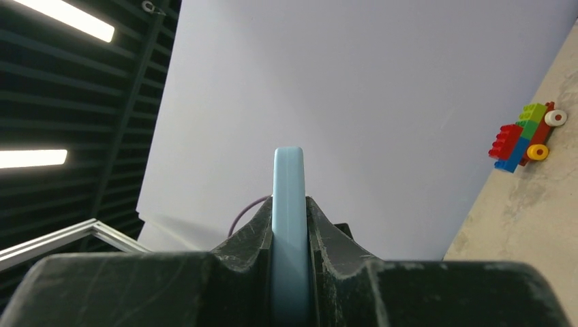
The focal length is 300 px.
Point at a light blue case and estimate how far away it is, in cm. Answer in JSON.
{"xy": [290, 269], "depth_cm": 9.2}
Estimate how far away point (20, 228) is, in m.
2.172
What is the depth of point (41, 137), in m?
2.046
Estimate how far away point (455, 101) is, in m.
0.696
